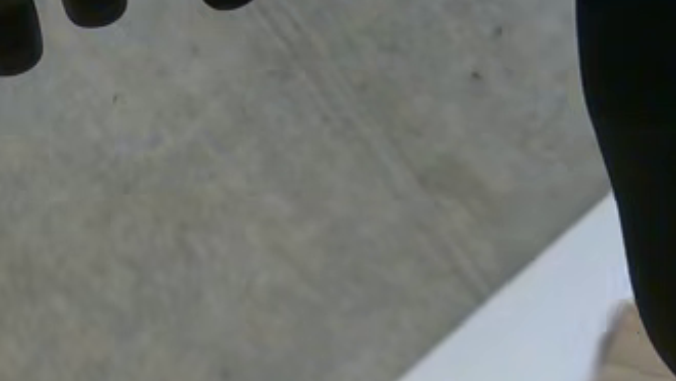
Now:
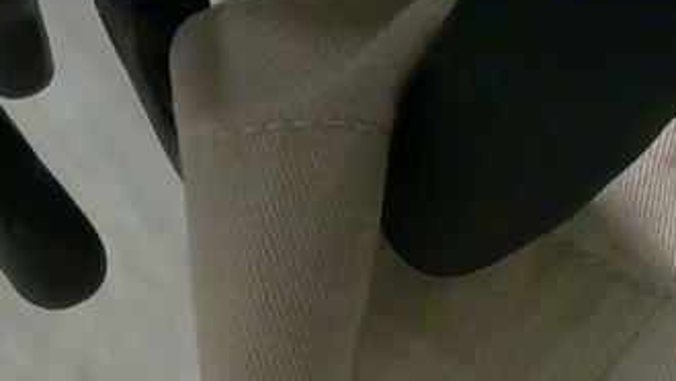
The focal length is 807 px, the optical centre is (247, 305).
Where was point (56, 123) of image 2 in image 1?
[187, 93]
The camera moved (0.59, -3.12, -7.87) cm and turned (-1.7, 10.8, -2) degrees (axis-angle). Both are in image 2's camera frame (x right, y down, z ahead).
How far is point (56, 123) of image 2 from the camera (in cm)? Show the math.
Match in image 1: (187, 93)
Lens distortion: small
Corrected for the turn = (187, 93) rotated by (1.7, -10.8, 2) degrees = (37, 55)
Parallax in y = 55 - 123 = -68 px
Pixels from centre = 55 - 305 = -250 px
Depth = (focal length × move down - pixels from centre × move ahead) / parallax = (807 × (-3.12) - (-250) × (-7.87)) / (-68) = (-2517.84 - 1967.5) / (-68) = -4485.34 / (-68) = 66.0 cm
